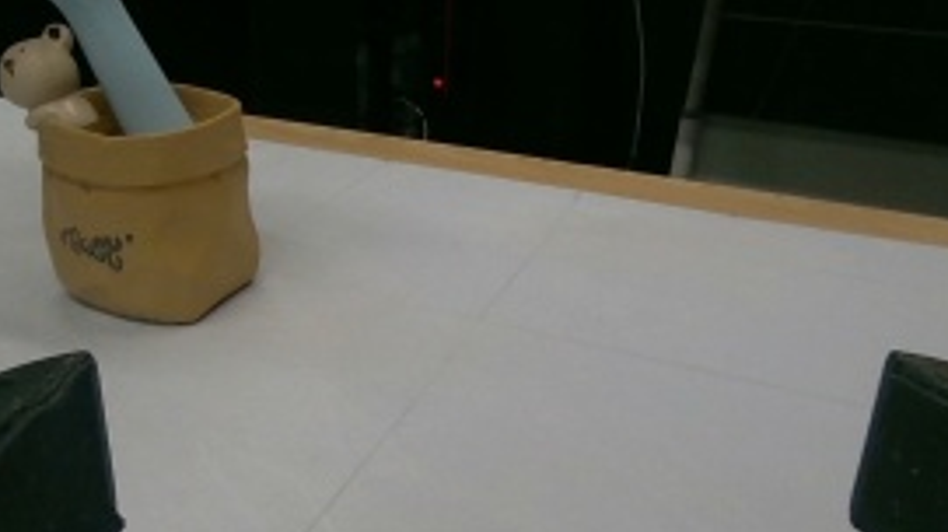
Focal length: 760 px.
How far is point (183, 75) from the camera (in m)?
1.387
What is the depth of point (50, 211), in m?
0.294
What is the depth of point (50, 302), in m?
0.318
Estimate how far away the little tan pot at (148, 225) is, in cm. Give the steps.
Physical size ≈ 7.6 cm
Edges: (43, 204), (246, 204)
Size in pixels = 246 - 43 = 203 px
Distance = focal length · physical size / size in pixels = 760 · 7.6 / 203 = 28.5 cm
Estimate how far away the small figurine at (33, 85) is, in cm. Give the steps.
Physical size ≈ 2.6 cm
Edges: (6, 94), (79, 72)
Size in pixels = √((79 - 6)² + (94 - 72)²) = 76 px
Distance = focal length · physical size / size in pixels = 760 · 2.6 / 76 = 26.0 cm
